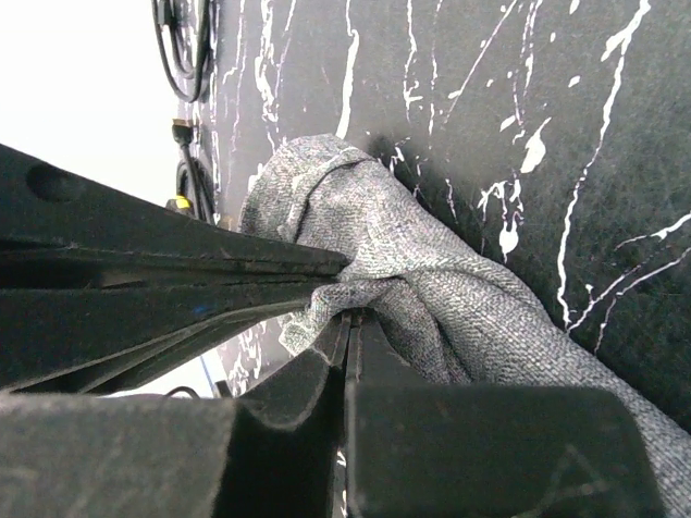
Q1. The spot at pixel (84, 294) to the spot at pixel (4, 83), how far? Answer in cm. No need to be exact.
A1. approx. 44cm

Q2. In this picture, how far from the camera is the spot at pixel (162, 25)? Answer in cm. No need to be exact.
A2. approx. 42cm

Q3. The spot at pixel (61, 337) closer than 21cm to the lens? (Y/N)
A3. Y

